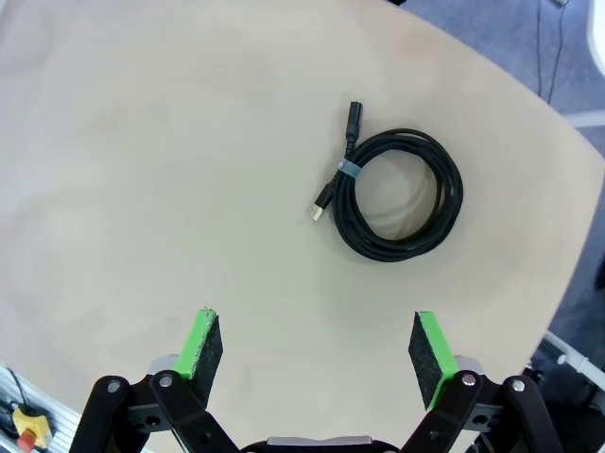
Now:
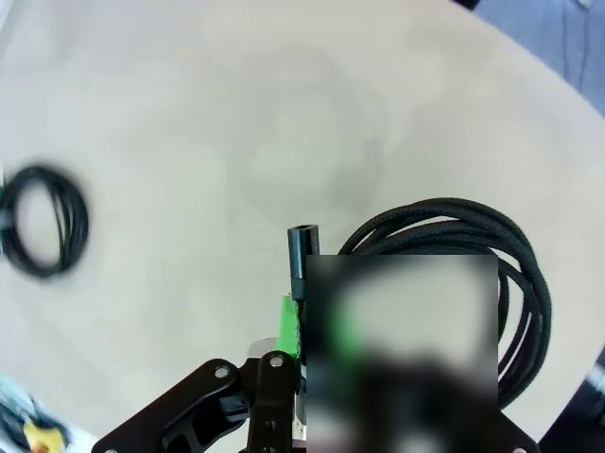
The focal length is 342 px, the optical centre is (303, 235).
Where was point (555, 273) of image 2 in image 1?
[483, 240]
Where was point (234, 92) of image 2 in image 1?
[177, 86]
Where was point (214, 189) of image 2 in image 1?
[160, 167]
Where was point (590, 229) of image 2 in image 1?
[521, 198]
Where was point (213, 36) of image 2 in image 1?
[161, 40]
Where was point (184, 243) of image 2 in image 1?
[137, 214]
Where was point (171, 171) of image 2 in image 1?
[127, 154]
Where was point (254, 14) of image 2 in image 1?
[195, 20]
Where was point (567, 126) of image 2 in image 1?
[489, 101]
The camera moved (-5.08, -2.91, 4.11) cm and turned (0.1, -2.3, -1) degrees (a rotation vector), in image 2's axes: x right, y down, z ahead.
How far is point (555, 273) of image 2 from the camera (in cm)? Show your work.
Match in image 1: (483, 240)
Lens distortion: too large to triangulate
Depth by eye ≈ 27.6 cm
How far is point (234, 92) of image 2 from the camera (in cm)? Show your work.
Match in image 1: (177, 86)
Lens distortion: too large to triangulate
Depth by eye ≈ 25.0 cm
